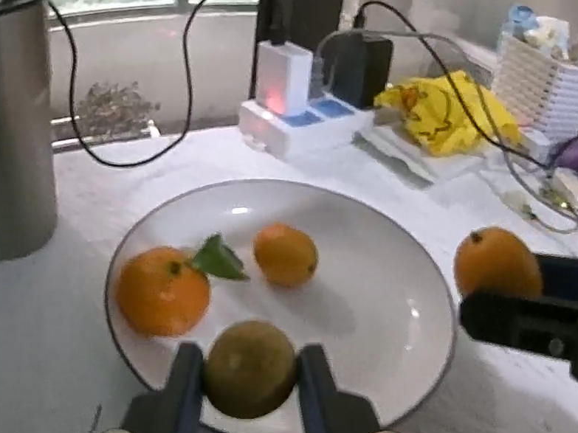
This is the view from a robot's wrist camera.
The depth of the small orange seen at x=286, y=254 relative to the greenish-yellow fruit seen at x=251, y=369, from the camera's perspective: farther.
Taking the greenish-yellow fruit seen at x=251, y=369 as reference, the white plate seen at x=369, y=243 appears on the right side in the photo.
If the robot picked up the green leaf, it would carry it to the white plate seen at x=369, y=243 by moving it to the right in the frame.
